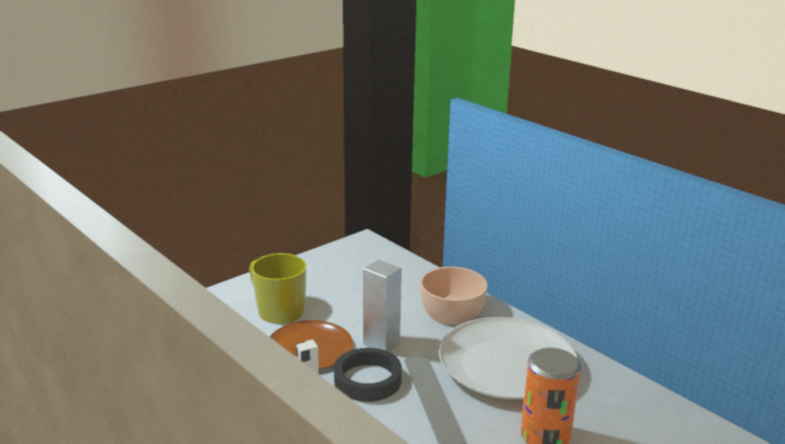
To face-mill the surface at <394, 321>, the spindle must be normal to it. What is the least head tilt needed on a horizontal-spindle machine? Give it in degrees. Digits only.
0
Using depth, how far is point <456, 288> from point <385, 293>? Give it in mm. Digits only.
228
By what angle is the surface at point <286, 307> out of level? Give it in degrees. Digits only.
85
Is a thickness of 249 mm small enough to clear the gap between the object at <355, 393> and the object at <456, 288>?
no
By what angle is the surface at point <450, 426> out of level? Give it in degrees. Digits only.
0
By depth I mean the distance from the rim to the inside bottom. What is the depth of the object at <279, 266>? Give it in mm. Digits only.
82
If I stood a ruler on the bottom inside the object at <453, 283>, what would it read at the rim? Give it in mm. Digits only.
47
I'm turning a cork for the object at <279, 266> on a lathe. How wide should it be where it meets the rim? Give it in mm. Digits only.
83
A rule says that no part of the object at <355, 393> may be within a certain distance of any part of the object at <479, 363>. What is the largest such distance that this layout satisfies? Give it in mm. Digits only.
59
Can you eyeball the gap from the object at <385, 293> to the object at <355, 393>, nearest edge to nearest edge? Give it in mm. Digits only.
21
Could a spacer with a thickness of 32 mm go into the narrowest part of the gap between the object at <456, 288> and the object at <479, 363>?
no
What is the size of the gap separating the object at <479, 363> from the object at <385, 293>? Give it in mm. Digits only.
66
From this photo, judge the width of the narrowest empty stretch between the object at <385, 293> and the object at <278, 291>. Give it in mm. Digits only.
122
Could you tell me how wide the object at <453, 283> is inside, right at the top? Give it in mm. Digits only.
103
